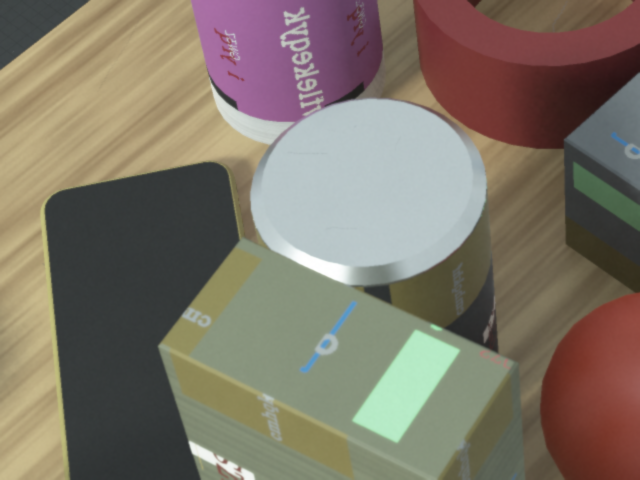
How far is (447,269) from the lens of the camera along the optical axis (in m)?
0.595

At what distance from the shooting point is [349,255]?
590mm

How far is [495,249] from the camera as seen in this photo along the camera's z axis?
2.364 ft

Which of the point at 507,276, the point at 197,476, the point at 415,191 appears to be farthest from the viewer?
the point at 507,276

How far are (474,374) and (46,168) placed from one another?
0.331m

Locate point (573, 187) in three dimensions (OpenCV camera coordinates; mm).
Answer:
(89, -18, 686)

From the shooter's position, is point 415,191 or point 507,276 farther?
point 507,276

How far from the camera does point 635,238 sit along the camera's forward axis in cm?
67.6

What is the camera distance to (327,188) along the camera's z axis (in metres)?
0.606

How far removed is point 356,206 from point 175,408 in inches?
4.95

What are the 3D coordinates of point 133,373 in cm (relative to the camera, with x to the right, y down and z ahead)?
(-6.6, 4.8, 69.6)

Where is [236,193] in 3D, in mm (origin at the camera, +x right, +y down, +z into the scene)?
(-32, -18, 741)

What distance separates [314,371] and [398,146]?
147 mm

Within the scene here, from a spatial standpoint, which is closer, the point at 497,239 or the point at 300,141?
the point at 300,141

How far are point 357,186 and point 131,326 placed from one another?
0.139 meters

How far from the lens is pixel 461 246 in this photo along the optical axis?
593 mm

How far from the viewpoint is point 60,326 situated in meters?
0.712

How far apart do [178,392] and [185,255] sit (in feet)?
0.718

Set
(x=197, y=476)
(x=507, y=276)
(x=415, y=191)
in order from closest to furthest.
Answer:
(x=415, y=191), (x=197, y=476), (x=507, y=276)

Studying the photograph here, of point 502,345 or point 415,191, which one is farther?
point 502,345

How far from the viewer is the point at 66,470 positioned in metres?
0.676

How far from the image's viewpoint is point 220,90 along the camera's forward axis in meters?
0.755

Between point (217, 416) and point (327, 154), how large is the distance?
0.133 metres
